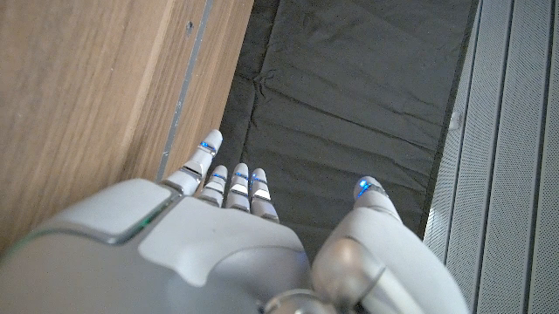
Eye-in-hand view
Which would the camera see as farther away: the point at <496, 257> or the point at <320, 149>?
The point at <496, 257>.

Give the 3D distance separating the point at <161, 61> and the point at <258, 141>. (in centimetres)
44.5 cm.

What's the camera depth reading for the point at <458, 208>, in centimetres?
131.7 cm.

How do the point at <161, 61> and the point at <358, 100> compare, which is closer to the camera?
The point at <161, 61>.

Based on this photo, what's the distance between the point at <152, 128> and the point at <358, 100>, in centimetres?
70.7 cm.

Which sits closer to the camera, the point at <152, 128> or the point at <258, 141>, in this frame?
The point at <152, 128>.

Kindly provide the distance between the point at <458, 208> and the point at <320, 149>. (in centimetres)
129.4 cm.

